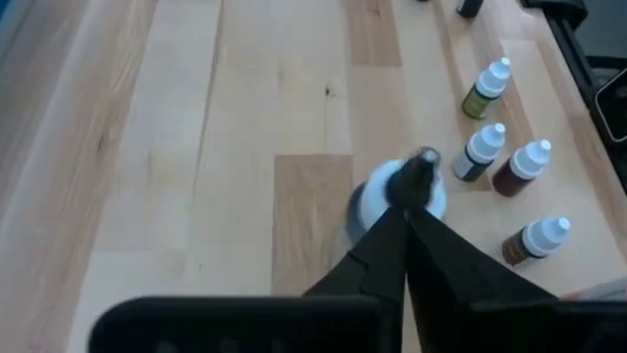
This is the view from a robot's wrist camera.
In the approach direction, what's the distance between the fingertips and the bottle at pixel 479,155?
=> around 11.0 centimeters
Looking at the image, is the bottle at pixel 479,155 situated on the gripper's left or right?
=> right
